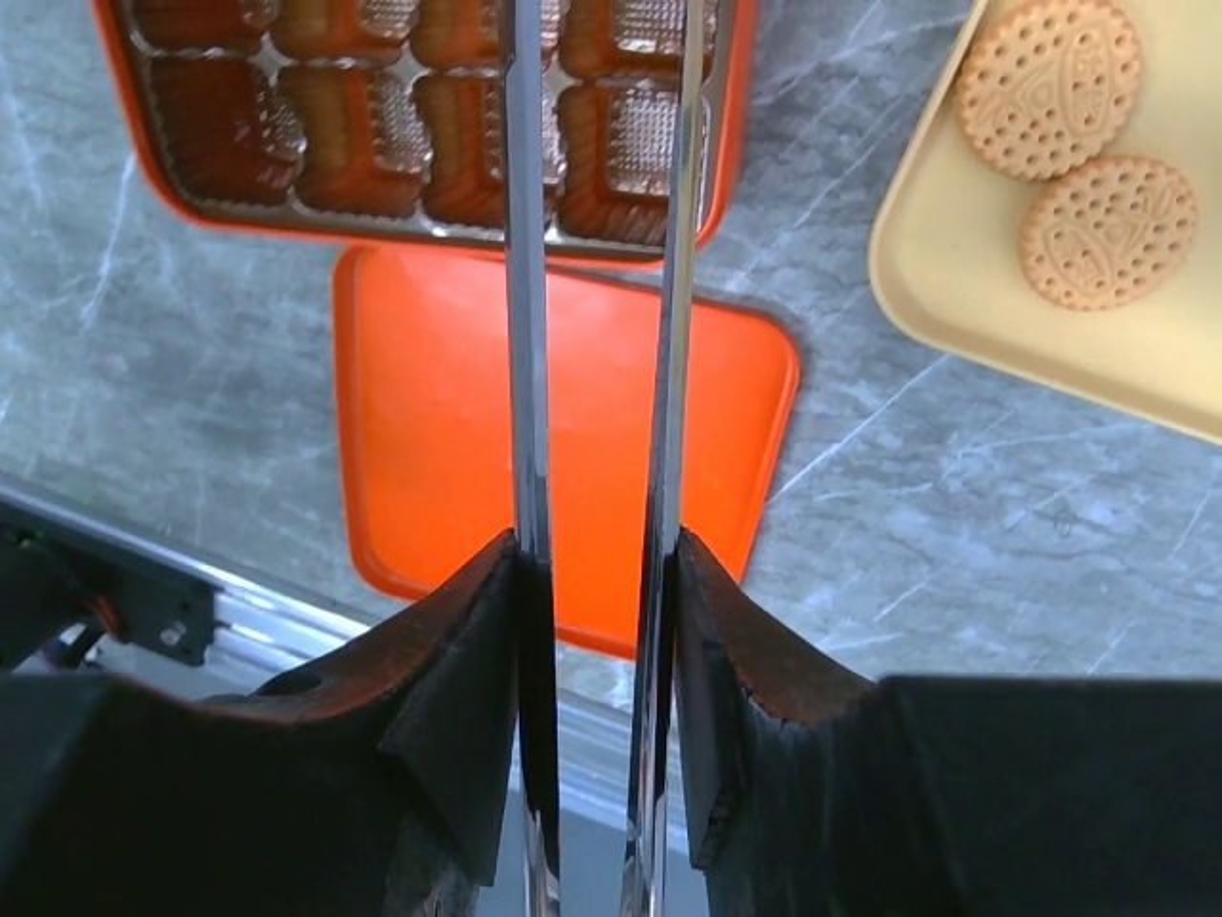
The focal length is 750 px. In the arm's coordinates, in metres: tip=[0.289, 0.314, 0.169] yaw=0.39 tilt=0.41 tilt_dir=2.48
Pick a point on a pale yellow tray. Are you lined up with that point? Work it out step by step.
Pale yellow tray: pixel (948, 281)
Going straight down, the gripper lands at: (699, 306)
Offset right in the image: about 0.083 m
Offset up in the image: about 0.013 m
Image right, in the arm's axes = (cos(yaw), sin(yaw)) = (cos(0.39), sin(0.39)) = (0.925, 0.380)
Image up, in the arm's axes = (-sin(yaw), cos(yaw)) = (-0.380, 0.925)
Move = offset right * image right + offset up * image up = 0.083 * (0.925, 0.380) + 0.013 * (-0.380, 0.925) = (0.072, 0.044) m
Target = tip + move = (0.289, 0.314) + (0.072, 0.044) = (0.361, 0.358) m
Distance to move = sqrt(0.072^2 + 0.044^2) = 0.084 m
Lined up (within 0.02 m)? 0.084 >= 0.02, so no
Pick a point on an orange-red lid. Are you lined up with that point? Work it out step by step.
Orange-red lid: pixel (422, 325)
Going straight down, the gripper lands at: (699, 306)
Offset right in the image: about -0.113 m
Offset up in the image: about -0.016 m
Image right, in the arm's axes = (cos(yaw), sin(yaw)) = (cos(0.39), sin(0.39)) = (0.925, 0.380)
Image up, in the arm's axes = (-sin(yaw), cos(yaw)) = (-0.380, 0.925)
Move = offset right * image right + offset up * image up = -0.113 * (0.925, 0.380) + (-0.016) * (-0.380, 0.925) = (-0.098, -0.058) m
Target = tip + move = (0.289, 0.314) + (-0.098, -0.058) = (0.191, 0.256) m
Distance to move = sqrt((-0.098)^2 + (-0.058)^2) = 0.114 m
Lined up (within 0.02 m)? 0.114 >= 0.02, so no
